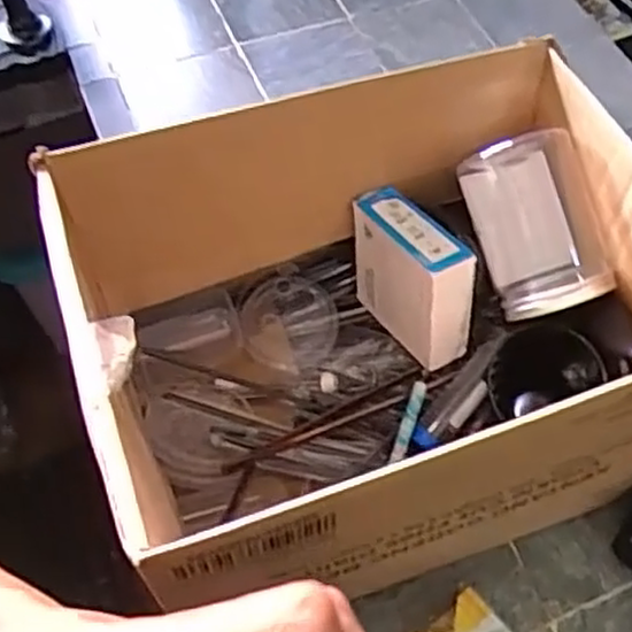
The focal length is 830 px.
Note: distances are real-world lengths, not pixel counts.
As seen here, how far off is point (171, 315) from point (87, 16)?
2.542 feet

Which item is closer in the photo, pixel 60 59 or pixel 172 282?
pixel 172 282

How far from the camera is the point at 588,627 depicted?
63.5cm

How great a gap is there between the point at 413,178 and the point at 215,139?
6.84 inches

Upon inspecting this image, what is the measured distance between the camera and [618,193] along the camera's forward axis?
0.607 m

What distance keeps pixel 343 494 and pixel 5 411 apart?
1.452 m

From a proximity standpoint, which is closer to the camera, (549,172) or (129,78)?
(549,172)

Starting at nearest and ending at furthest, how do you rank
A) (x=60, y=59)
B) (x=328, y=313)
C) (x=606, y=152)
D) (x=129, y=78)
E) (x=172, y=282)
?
(x=606, y=152), (x=172, y=282), (x=328, y=313), (x=60, y=59), (x=129, y=78)

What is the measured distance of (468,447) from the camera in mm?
454

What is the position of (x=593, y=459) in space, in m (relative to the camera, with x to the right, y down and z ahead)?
(0.193, 0.099, 0.561)

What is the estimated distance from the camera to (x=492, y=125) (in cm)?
67.9

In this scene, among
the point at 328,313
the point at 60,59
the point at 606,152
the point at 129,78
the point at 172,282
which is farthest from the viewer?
the point at 129,78

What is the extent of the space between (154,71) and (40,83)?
217 millimetres

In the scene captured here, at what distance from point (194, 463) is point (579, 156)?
38.1 centimetres

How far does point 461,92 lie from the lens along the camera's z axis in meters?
0.656

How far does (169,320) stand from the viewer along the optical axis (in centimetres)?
72.2

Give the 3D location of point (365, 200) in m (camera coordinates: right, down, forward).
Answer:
(0.042, -0.095, 0.681)

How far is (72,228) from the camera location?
62.2 centimetres

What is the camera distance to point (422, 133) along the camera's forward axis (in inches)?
26.39

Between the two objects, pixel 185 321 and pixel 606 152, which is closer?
pixel 606 152

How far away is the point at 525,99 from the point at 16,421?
1.417 metres

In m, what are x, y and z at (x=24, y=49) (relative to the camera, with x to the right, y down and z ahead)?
(-0.354, -0.326, 1.045)

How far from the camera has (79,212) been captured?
0.614 metres
